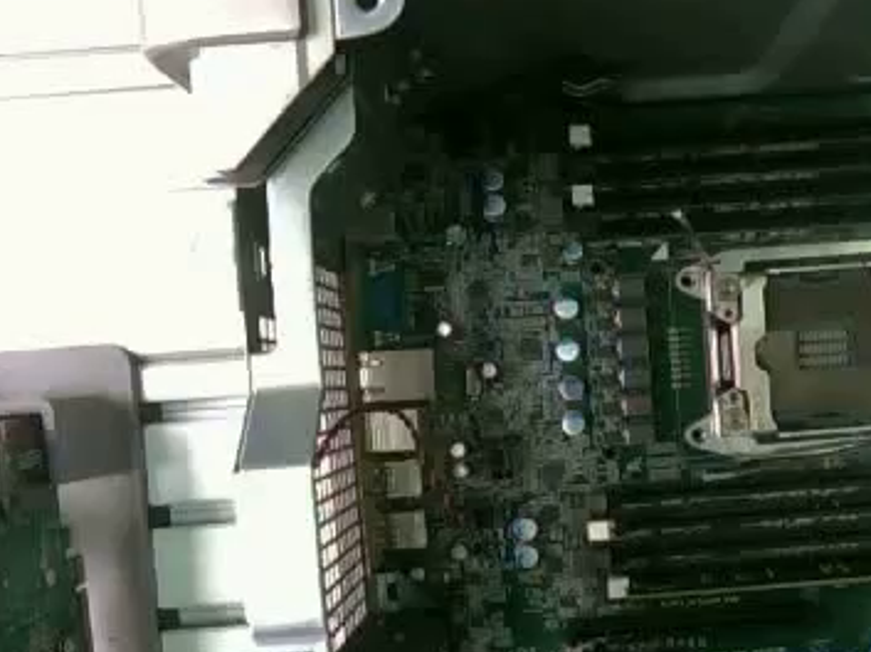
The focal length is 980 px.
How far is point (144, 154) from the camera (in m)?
0.36
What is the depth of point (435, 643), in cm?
32.7
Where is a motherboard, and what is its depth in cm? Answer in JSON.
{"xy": [810, 401], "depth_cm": 35.1}
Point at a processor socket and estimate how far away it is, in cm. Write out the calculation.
Position in the image: (820, 329)
Endpoints: (812, 245), (825, 448)
Size in the image = sqrt((825 - 812)**2 + (448 - 245)**2) = 203 px
Actual size ~ 7.3 cm
Distance from the camera = focal length * actual size / size in the image = 980 * 7.3 / 203 = 35.2 cm
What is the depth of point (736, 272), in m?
0.35
